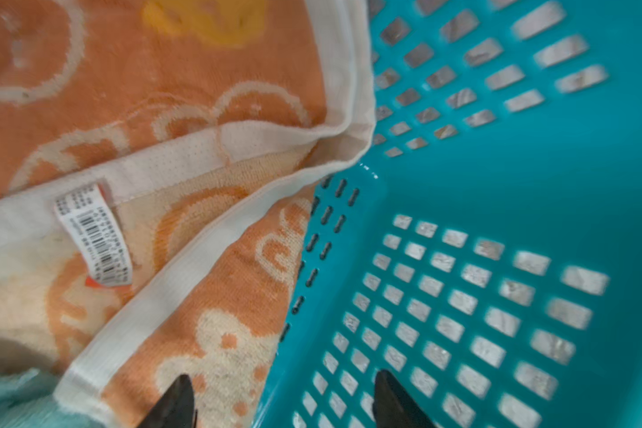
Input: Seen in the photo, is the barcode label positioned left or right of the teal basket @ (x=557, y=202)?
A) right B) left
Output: B) left
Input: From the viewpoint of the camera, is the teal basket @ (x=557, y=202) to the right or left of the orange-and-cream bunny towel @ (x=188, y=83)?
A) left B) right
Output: B) right
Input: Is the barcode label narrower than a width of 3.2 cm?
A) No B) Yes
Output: B) Yes
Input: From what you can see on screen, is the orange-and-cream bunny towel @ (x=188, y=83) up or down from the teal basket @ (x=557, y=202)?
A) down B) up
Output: B) up
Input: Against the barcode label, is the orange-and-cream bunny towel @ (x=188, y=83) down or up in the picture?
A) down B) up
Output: B) up
